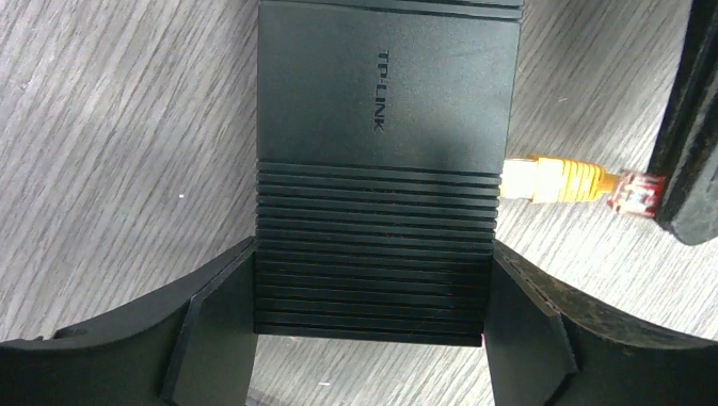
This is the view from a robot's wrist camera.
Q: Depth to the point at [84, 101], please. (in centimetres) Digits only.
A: 13.3
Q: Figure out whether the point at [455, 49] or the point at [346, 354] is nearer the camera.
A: point at [455, 49]
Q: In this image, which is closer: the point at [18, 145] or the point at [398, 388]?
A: point at [18, 145]
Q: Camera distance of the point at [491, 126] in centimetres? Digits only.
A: 11.5
